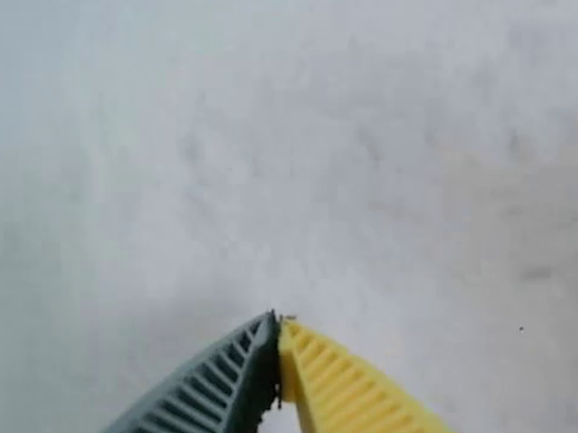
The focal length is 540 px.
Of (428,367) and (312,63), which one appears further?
(312,63)

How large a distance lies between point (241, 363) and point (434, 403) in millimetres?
63

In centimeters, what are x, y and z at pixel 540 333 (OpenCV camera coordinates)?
(7.0, 3.2, 14.7)

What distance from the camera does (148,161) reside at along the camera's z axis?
186 millimetres

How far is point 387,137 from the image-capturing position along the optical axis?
6.90 inches

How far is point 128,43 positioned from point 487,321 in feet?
0.522

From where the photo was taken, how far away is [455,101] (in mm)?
175

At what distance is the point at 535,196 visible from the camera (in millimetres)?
160

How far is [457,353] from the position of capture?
148 millimetres

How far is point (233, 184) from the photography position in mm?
178

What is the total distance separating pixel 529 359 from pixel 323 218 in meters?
0.071

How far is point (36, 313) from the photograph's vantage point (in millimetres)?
171

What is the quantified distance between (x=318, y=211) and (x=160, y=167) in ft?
0.185

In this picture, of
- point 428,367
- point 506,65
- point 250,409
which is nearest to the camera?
point 250,409

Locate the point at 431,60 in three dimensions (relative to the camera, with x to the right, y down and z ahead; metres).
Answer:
(0.048, -0.053, 0.182)

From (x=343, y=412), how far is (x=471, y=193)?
92mm

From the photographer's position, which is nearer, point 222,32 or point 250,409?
point 250,409

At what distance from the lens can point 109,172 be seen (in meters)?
0.186

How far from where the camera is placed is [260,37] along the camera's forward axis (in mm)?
196

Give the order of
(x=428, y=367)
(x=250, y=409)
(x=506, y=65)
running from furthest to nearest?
(x=506, y=65) > (x=428, y=367) > (x=250, y=409)

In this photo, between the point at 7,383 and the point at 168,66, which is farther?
the point at 168,66

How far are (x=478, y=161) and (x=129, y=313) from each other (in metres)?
0.118

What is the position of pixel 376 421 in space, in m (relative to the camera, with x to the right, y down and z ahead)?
(0.015, 0.036, 0.093)
